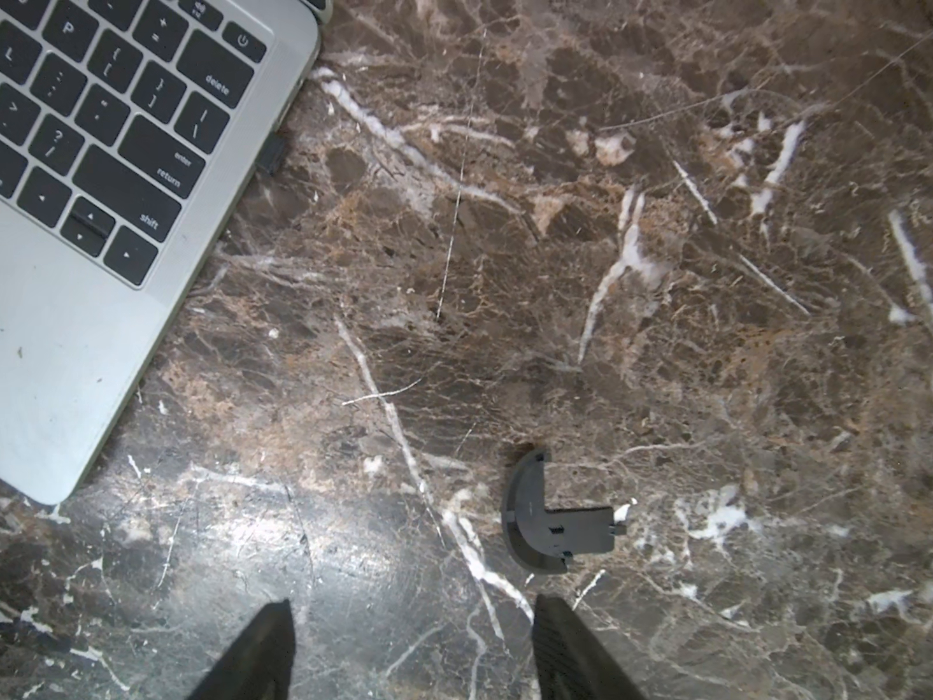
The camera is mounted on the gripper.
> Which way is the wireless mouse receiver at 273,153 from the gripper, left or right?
From what I can see, left.
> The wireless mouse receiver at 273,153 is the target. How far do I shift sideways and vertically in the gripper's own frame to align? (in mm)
It's 56 millimetres left and 87 millimetres up in the gripper's frame.
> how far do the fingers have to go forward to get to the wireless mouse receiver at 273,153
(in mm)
122 millimetres in the pointing direction.
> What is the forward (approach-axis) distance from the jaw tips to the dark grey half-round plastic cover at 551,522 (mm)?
83 millimetres in the pointing direction.
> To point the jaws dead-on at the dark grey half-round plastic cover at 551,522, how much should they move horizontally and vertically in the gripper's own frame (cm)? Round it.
Shift 6 centimetres right and 5 centimetres down.
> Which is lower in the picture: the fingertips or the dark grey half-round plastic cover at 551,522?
The fingertips are lower in the picture.
